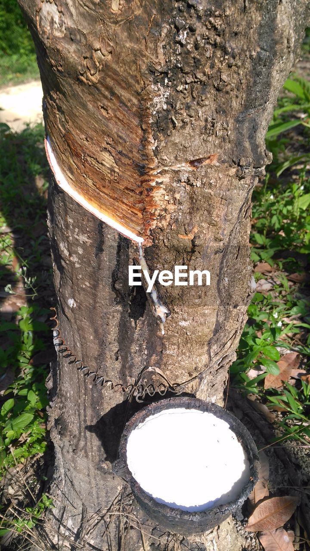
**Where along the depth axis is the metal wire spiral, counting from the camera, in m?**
0.556 m.

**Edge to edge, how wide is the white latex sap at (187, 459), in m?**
0.118 m.

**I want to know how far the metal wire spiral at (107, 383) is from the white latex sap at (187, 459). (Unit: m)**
0.106 m.

